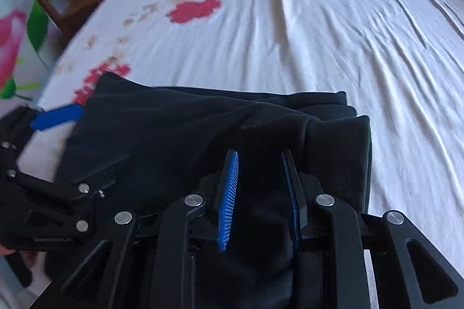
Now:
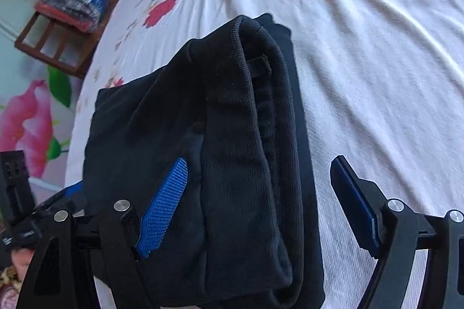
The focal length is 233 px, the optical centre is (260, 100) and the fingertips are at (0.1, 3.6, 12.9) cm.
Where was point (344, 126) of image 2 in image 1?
[378, 207]
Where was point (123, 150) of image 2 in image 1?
[139, 167]
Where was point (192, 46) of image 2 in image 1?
[311, 123]
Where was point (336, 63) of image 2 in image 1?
[381, 156]
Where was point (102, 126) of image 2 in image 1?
[108, 122]
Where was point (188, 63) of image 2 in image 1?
[297, 134]
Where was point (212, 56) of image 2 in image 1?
[333, 143]
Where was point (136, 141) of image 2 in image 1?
[165, 167]
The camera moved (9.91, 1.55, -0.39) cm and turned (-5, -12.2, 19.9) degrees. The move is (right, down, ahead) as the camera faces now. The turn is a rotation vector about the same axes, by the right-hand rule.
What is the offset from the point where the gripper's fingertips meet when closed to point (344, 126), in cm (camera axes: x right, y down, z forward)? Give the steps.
Same point in image 1: (378, 207)
Lens distortion: too large to triangulate
Estimated depth ≈ 14.4 cm
Right of the camera ≈ 5.5 cm
Down from the camera ≈ 1.7 cm
From the fingertips = (right, down, depth) - fingertips = (5.5, 1.7, 14.4) - (0.1, 3.6, 12.9) = (5.4, -1.9, 1.5) cm
If I closed now, would that point be between the fingertips? no
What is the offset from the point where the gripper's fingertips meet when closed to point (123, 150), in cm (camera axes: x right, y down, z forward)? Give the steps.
Same point in image 1: (139, 167)
Lens distortion: too large to triangulate
Estimated depth ≈ 19.9 cm
Right of the camera ≈ -13.6 cm
Down from the camera ≈ 5.0 cm
From the fingertips = (right, down, depth) - fingertips = (-13.6, 5.0, 19.9) - (0.1, 3.6, 12.9) = (-13.7, 1.4, 7.0) cm
If I closed now, would that point be between the fingertips? no
